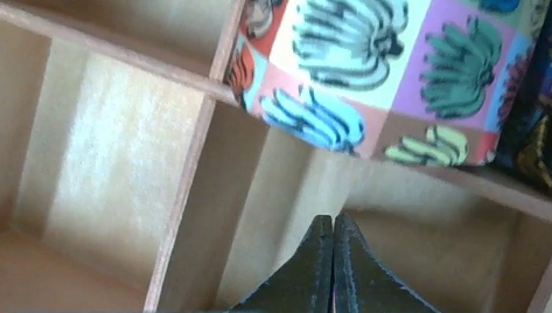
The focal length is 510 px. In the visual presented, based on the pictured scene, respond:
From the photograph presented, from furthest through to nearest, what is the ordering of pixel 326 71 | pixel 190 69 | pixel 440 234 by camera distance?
pixel 440 234 → pixel 190 69 → pixel 326 71

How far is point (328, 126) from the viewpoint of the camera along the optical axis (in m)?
0.082

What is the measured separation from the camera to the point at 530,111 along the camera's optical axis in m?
0.105

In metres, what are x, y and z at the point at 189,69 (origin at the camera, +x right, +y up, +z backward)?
(-0.020, 0.021, -0.124)

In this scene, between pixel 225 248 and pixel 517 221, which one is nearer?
pixel 517 221

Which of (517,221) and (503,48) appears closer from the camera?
(503,48)

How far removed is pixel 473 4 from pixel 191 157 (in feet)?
0.235

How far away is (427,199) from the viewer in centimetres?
15.2

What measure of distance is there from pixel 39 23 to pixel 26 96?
0.195ft

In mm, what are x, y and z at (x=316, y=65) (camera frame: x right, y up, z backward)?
(7, 14, -80)

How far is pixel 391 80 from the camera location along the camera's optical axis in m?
0.078

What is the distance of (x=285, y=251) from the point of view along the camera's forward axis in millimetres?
169

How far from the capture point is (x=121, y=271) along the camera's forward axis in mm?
189

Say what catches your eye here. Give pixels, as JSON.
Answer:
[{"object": "bright checked tie", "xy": [396, 15]}]

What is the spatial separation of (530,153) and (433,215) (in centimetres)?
5.1

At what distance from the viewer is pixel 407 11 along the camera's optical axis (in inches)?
2.95

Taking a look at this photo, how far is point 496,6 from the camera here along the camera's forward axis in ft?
0.261
